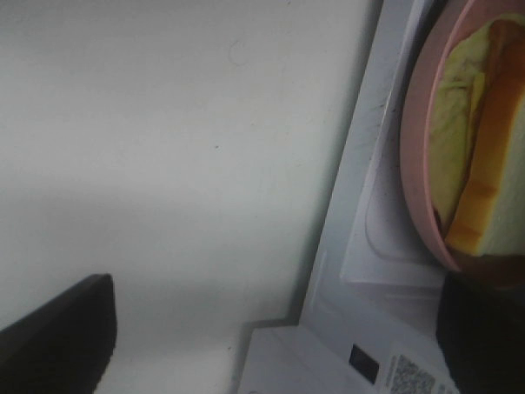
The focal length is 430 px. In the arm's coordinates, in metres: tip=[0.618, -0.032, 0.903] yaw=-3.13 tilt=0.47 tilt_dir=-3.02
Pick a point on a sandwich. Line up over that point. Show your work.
Sandwich: at (513, 174)
Where the gripper would land: (150, 170)
Error right in the picture ≈ 0.191 m
Error up in the picture ≈ -0.001 m
Picture right, in the arm's axes = (cos(yaw), sin(yaw)) = (cos(-3.13), sin(-3.13)) = (-1.000, -0.012)
Picture up, in the arm's axes = (-sin(yaw), cos(yaw)) = (0.012, -1.000)
Move = error right * picture right + error up * picture up = 0.191 * (-1.000, -0.012) + (-0.001) * (0.012, -1.000) = (-0.191, -0.001) m
New position = tip + move = (0.618, -0.032) + (-0.191, -0.001) = (0.427, -0.033) m
Length of the move = sqrt((-0.191)^2 + (-0.001)^2) = 0.191 m
Lined up before the move (within 0.02 m)? 0.191 >= 0.02, so no
